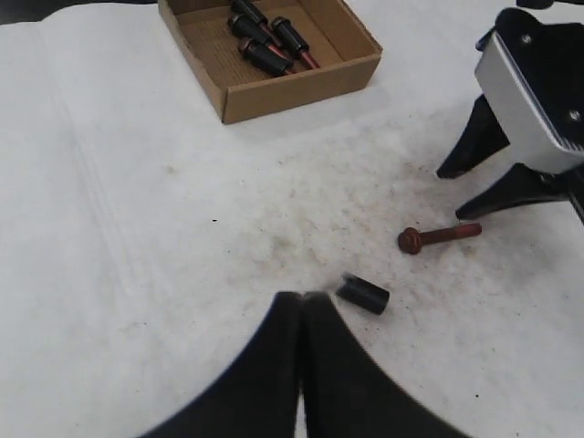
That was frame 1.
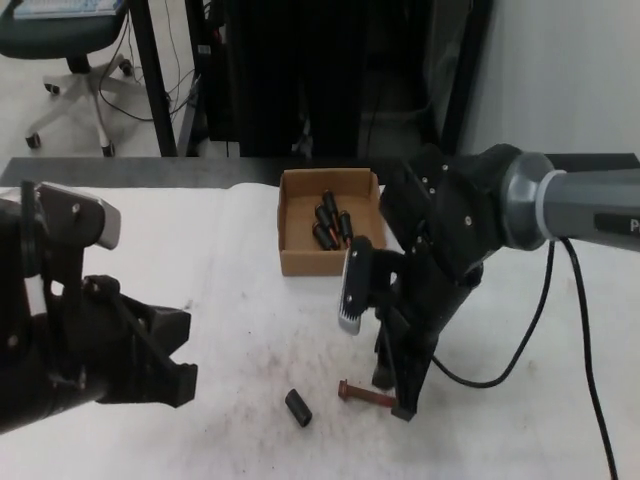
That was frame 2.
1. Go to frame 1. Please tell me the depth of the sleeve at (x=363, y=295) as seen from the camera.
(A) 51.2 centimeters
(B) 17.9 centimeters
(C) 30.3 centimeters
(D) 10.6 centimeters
C
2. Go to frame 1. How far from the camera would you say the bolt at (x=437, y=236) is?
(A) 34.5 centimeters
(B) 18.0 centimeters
A
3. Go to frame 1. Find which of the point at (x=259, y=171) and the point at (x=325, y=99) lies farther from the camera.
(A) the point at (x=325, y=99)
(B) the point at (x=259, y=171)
A
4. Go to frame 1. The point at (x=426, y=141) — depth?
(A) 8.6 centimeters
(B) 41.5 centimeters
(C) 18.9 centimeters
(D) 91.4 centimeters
B
